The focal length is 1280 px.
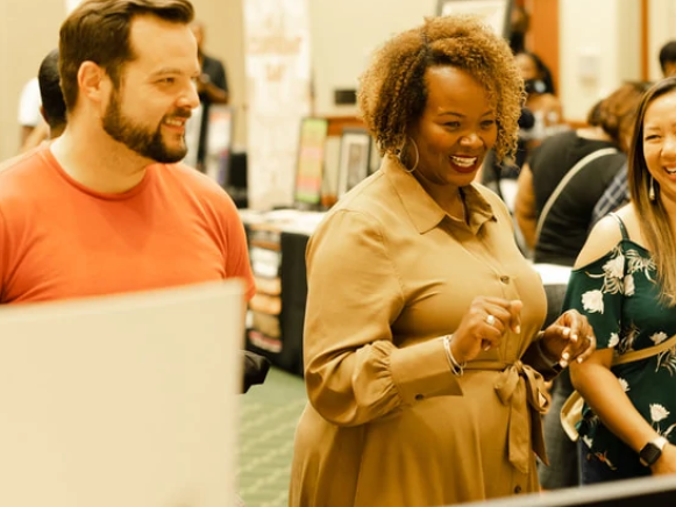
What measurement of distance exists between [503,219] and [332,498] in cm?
62

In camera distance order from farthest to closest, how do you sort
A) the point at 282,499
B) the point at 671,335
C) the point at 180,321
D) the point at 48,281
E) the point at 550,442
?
1. the point at 282,499
2. the point at 550,442
3. the point at 671,335
4. the point at 48,281
5. the point at 180,321

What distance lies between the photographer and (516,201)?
5.27 m

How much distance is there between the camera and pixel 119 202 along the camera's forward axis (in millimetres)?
2128

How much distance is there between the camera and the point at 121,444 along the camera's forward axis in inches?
41.8

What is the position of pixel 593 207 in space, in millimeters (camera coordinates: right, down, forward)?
(855, -153, 4247)

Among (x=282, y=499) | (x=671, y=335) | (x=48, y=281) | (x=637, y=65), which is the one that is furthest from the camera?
(x=637, y=65)

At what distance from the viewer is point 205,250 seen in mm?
2222

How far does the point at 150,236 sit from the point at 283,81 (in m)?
5.15

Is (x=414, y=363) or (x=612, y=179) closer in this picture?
(x=414, y=363)

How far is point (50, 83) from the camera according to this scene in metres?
3.06

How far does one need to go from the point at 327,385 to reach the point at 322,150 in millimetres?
4992

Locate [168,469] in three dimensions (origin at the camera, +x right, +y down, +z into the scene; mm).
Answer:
(-142, 181, 1080)

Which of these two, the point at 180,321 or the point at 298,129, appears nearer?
the point at 180,321

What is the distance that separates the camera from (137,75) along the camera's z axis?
2086mm

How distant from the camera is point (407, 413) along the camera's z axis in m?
2.20

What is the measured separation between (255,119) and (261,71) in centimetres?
27

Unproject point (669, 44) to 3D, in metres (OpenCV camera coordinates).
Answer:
(1.73, -1.09, 6.64)

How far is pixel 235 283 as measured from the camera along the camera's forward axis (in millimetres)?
1122

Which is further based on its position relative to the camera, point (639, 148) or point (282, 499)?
point (282, 499)

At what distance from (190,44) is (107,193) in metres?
0.28

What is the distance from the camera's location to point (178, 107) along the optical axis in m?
2.11

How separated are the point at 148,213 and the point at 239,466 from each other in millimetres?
3078
